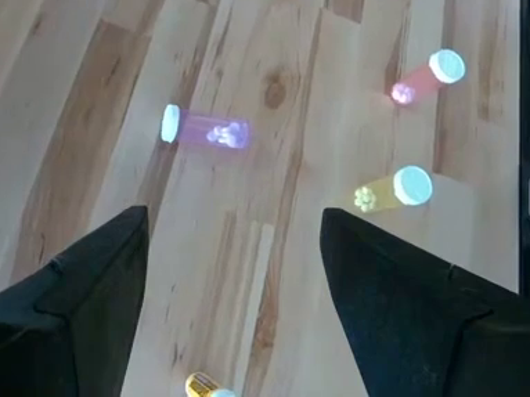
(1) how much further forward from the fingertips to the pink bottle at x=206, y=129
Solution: 0.235 m
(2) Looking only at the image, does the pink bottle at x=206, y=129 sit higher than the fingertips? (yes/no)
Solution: Yes
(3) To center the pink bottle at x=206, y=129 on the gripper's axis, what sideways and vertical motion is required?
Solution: Left by 0.008 m; down by 0.046 m
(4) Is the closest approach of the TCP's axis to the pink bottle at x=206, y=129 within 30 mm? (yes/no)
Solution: No
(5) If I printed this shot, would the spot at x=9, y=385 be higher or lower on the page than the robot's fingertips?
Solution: Lower
